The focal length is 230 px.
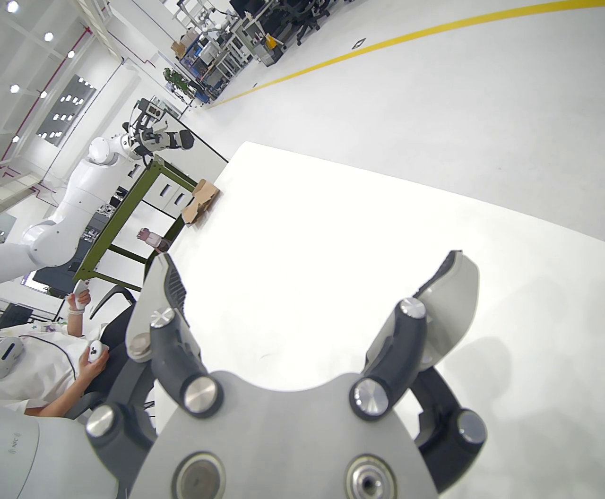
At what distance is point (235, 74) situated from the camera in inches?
164.66

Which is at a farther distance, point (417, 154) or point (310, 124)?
point (310, 124)

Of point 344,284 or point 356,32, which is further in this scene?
point 356,32

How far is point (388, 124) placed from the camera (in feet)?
4.259

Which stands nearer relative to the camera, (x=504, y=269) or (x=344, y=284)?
(x=504, y=269)

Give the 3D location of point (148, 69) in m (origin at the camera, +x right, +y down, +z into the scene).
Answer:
(-3.398, -3.784, 4.756)

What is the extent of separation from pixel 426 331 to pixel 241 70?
535.7 cm

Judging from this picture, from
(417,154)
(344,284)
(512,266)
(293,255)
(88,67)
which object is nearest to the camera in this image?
(512,266)

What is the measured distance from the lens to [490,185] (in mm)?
782

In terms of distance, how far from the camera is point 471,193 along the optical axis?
0.817m

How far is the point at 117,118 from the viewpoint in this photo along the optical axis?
476.1cm

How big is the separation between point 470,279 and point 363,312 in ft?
0.583

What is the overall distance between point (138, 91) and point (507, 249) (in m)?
6.814

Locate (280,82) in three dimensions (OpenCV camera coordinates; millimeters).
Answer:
(-236, -1977, 2817)

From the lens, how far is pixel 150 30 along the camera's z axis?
12.228 feet

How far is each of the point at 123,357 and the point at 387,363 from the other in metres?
1.014

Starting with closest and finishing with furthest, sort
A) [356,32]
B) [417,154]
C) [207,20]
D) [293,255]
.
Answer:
[293,255]
[417,154]
[356,32]
[207,20]

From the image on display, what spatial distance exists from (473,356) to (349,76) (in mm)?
2275

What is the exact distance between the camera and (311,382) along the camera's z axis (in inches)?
9.56

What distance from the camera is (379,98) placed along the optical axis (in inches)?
57.92

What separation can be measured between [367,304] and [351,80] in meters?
2.125

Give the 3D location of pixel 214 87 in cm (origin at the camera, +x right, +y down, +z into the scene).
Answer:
(-162.2, -290.1, 422.4)

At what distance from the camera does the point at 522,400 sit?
133 mm
